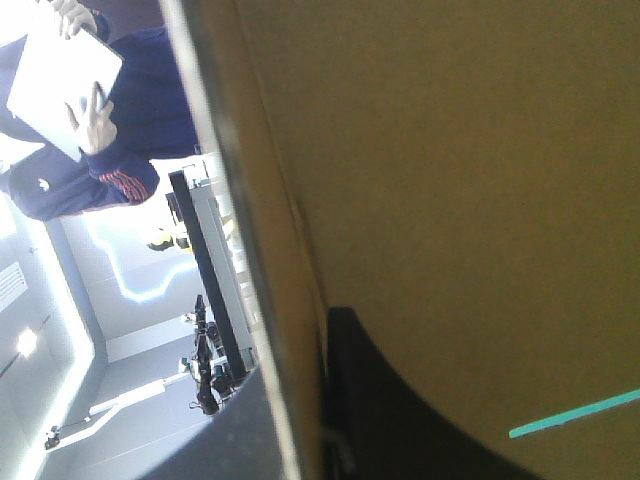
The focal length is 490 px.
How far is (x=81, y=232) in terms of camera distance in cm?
470.4

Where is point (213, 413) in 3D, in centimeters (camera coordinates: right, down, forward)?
(-69.5, 134.2, 336.9)

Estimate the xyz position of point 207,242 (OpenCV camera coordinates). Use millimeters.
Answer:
(-663, 165, 3014)

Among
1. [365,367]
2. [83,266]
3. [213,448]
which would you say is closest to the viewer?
[213,448]

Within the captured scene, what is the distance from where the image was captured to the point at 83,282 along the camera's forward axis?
4.854 meters

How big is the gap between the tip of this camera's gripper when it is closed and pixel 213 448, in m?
0.057

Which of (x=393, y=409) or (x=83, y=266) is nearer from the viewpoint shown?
(x=393, y=409)

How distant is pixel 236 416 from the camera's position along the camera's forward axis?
0.243 feet

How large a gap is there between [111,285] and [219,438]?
527.0 cm

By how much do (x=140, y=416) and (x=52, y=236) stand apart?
1.819 m

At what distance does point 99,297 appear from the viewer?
4.923 meters

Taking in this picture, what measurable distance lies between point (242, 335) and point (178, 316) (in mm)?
2214

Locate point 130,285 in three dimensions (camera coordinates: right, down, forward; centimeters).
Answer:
(-184.0, 69.6, 492.5)

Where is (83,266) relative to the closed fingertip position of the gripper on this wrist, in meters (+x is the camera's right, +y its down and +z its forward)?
(-2.240, 0.461, 4.673)

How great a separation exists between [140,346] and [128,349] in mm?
129

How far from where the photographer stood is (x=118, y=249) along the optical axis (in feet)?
15.712

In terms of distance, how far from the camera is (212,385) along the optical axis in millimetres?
3390

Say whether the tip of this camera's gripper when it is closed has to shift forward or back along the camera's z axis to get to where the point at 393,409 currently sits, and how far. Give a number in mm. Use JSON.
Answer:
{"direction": "back", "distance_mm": 45}

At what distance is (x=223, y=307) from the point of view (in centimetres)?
302.6

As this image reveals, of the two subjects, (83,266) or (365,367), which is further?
(83,266)

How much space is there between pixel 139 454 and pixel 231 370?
175.2 cm

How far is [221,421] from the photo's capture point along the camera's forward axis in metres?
0.073

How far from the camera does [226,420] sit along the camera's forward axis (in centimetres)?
7.3

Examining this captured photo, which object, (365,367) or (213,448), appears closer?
(213,448)

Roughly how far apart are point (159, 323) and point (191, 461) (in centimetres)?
539.6

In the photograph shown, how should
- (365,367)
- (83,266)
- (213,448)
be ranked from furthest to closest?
(83,266), (365,367), (213,448)
